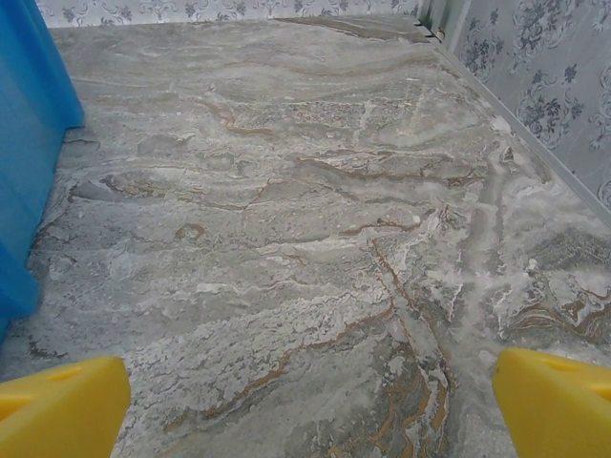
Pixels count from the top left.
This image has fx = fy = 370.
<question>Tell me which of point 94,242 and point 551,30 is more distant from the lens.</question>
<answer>point 551,30</answer>
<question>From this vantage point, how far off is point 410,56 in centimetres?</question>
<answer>33.4</answer>
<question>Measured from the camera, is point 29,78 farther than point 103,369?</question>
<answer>yep</answer>
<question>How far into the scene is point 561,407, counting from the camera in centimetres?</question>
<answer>7.0</answer>
